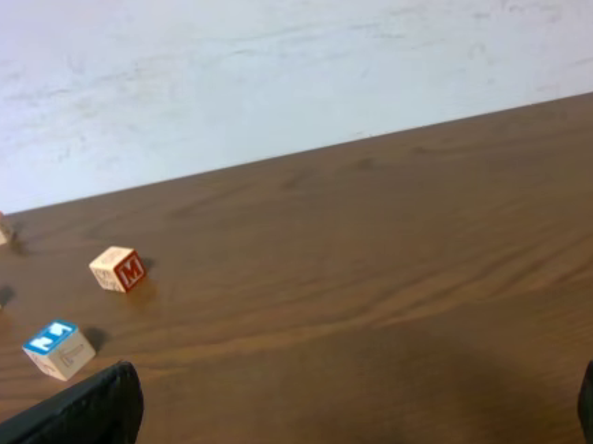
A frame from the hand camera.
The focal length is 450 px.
I need to center on the pale cube at pixel (118, 269). Shift left or right? left
How far should the end effector advance along its axis to be level with the pale cube at pixel (118, 269) in inches? Digits only. 11.0
How far does the hand need to go straight ahead to be even with the pale block at pixel (60, 351) in inches? Digits only. 7.3
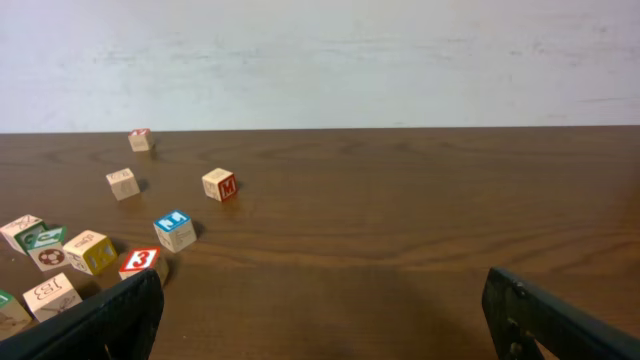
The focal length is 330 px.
I need to center on the pale block at pixel (52, 296). Shift left or right? left
How far should the end effector advance along its axis to be level with the pale block at pixel (52, 296) in inches? Digits only. 5.0
How far does the hand need to go straight ahead to be even with the green-faced cube at pixel (45, 250) in inches? Digits only. 7.6
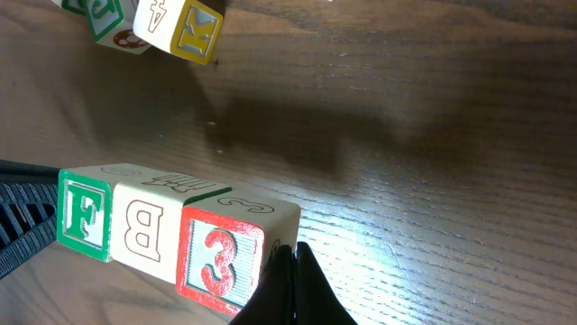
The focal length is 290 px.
I need to center on the green-faced cube at pixel (87, 183). Shift left or right? left
How far should the end effector advance along its axis to be level with the pale block at pixel (151, 199) in inches? Digits only. 0.4
How far does the hand need to go straight ahead to be even with the green-faced cube at pixel (87, 183) in inches? Digits only. 0.9
